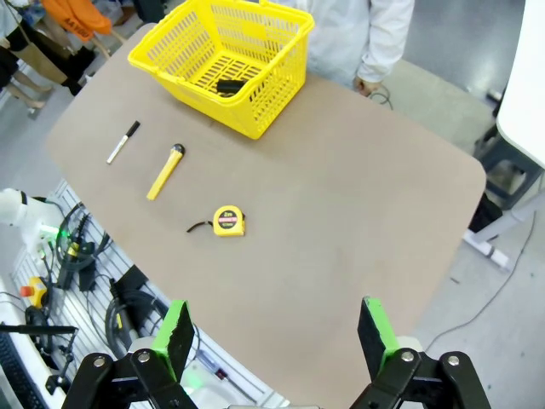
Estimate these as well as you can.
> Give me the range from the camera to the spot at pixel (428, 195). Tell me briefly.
About 54.4 centimeters from the camera.
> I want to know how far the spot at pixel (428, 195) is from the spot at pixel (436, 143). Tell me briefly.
Just about 12.0 centimeters.
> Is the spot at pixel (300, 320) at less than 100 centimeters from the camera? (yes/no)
yes
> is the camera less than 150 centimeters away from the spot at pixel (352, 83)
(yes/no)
yes
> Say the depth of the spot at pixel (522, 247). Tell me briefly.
About 125.4 centimeters.
